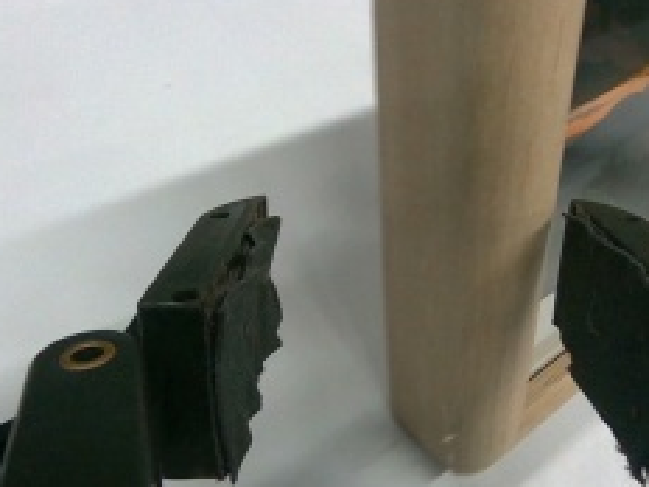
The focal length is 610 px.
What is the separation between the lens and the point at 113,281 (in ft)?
0.546

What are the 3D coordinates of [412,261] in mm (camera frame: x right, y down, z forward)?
(17, 3, 113)

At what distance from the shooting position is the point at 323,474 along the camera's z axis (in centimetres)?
14.4

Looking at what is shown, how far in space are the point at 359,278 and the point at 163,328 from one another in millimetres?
111

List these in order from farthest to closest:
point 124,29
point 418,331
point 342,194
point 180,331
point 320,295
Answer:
point 124,29
point 342,194
point 320,295
point 418,331
point 180,331

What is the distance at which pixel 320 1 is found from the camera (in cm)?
25.5

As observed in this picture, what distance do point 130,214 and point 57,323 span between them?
38 millimetres

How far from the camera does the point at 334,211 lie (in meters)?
0.191

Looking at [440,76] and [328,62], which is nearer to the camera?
[440,76]

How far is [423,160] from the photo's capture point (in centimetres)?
9.3

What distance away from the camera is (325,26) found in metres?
0.245

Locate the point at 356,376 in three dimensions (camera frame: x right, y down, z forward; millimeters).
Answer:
(9, 35, 160)

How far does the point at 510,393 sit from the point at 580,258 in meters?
0.049

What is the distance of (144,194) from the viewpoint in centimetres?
18.4

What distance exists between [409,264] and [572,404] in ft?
0.266

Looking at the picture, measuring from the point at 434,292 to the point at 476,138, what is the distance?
0.034 m

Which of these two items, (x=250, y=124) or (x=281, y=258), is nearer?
(x=281, y=258)

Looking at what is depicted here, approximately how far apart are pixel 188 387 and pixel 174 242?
108 mm

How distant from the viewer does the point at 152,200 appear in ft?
0.602

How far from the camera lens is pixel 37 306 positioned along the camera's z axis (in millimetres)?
159

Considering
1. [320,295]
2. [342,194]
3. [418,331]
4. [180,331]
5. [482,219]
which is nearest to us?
[180,331]

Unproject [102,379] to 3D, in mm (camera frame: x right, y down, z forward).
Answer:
(-23, 14, 64)

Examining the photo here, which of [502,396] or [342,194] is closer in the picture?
[502,396]
